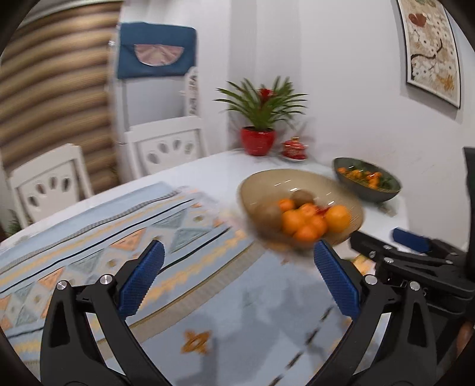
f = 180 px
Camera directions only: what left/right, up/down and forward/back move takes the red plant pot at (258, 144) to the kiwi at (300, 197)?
60 millimeters to the right, 208 millimeters down, 336 millimeters back.
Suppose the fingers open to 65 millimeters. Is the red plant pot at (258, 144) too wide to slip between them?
Yep.
